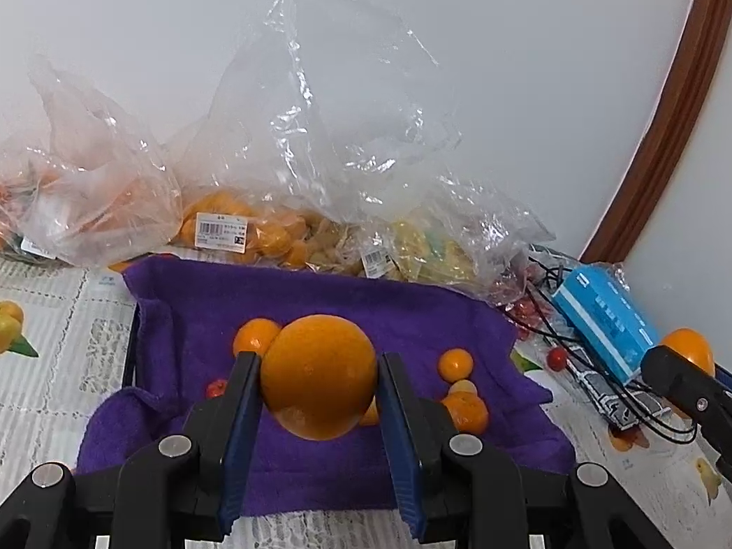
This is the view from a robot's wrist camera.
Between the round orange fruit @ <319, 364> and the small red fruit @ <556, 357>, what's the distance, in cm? The distance is about 42.1 cm.
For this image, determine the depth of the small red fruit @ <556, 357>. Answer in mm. 418 mm or so.
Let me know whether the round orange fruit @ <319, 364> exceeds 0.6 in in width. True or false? True.
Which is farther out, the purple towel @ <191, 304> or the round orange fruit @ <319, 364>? The farther one is the purple towel.
